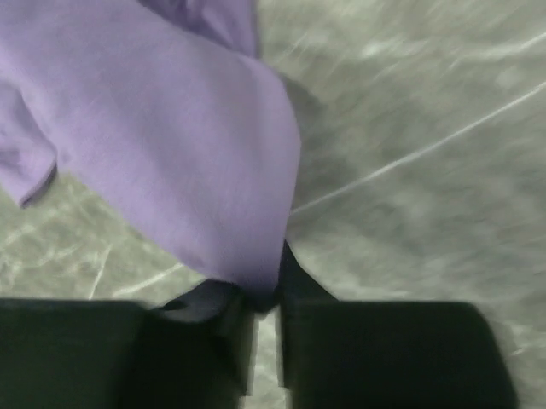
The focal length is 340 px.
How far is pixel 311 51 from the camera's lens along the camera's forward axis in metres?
0.17

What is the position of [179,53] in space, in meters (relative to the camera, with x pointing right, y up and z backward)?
(-0.043, 0.065, -0.144)

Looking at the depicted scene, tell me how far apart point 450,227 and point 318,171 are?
3.26 inches

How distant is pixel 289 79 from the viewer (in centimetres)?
17.6

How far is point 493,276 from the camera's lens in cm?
20.0

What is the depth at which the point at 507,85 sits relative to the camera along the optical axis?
0.16 m

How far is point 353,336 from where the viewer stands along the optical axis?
0.03m

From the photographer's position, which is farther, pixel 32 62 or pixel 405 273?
pixel 405 273

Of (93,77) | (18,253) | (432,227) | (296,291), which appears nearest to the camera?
(296,291)

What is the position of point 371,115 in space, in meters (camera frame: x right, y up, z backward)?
(0.048, 0.046, -0.176)

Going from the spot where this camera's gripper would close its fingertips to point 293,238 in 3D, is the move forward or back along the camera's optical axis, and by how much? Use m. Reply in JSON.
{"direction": "forward", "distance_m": 0.067}

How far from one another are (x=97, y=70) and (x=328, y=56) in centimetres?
10.8

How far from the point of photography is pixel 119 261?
0.26 m

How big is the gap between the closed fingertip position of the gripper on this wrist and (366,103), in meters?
0.09

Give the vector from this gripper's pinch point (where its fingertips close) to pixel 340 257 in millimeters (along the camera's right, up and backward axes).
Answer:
(44, -17, -66)

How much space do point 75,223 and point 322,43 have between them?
21.5cm

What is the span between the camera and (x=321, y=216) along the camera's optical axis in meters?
0.21

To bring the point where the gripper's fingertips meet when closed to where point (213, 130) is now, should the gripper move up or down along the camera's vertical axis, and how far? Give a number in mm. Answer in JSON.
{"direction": "up", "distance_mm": 48}

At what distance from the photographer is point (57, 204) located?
0.803 feet

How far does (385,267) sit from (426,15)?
141 millimetres

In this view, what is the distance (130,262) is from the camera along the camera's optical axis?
0.834 feet

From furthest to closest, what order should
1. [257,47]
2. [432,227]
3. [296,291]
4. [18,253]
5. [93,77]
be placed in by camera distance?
[18,253] > [432,227] > [257,47] > [93,77] > [296,291]

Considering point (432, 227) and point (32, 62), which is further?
point (432, 227)

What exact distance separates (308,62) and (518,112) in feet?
0.35

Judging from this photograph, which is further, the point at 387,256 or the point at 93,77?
the point at 387,256

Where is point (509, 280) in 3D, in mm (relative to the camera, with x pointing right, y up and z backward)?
(138, -47, -199)
